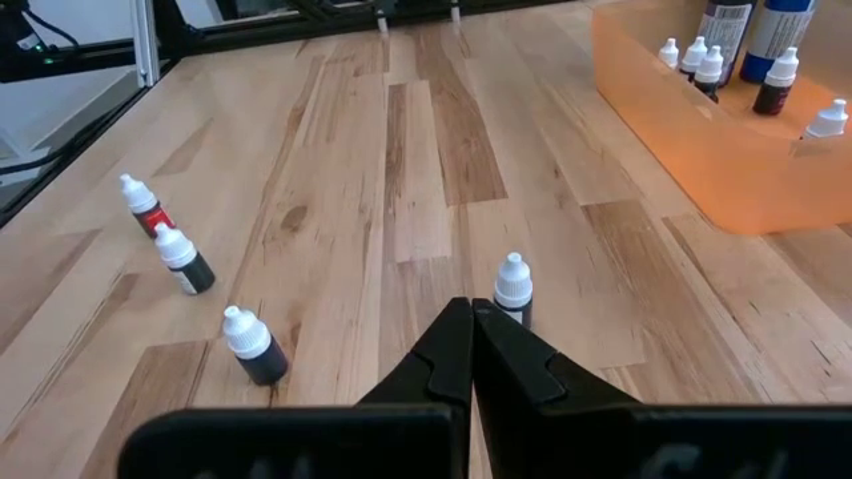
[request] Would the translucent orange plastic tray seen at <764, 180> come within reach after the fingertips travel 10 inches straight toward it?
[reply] yes
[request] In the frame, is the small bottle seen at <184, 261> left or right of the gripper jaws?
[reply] left
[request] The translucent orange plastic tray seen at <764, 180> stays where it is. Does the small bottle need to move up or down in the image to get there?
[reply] up
